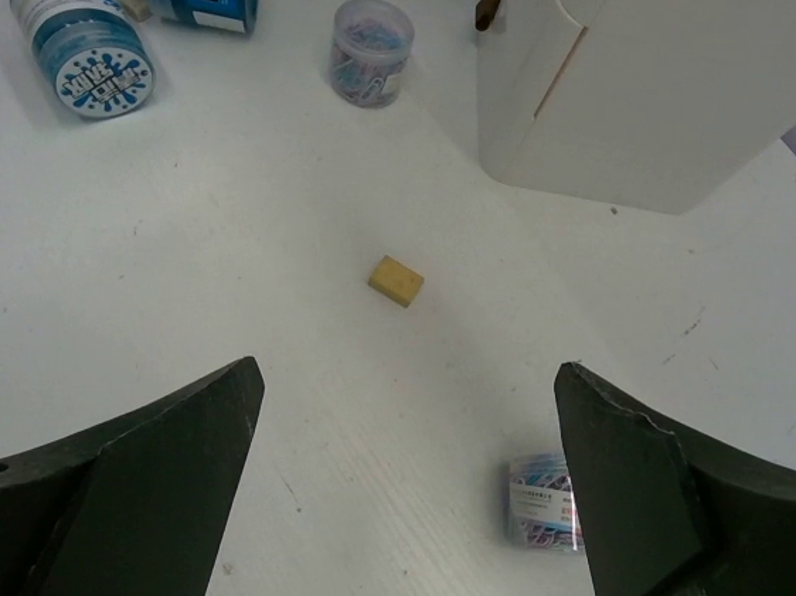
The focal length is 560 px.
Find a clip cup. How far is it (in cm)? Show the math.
Pixel: (368, 54)
Endpoints: (358, 106), (379, 1)
Size in the image = sqrt((379 - 358)^2 + (106 - 1)^2) = 107 px
True size: about 7.7 cm
Depth = focal length * true size / size in the image = 560 * 7.7 / 107 = 40.3 cm
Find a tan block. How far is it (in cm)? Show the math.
Pixel: (395, 281)
Endpoints: (374, 267), (417, 294)
Size in the image = sqrt((417 - 374)^2 + (294 - 267)^2) = 51 px
True size: about 3.5 cm
Depth = focal length * true size / size in the image = 560 * 3.5 / 51 = 38.4 cm
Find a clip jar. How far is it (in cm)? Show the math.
Pixel: (544, 503)
Endpoints: (530, 456), (547, 548)
Size in the image = sqrt((547 - 530)^2 + (548 - 456)^2) = 94 px
True size: about 5.0 cm
Depth = focal length * true size / size in the image = 560 * 5.0 / 94 = 29.8 cm
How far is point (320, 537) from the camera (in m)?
0.32
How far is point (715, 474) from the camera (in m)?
0.07
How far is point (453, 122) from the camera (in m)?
0.45
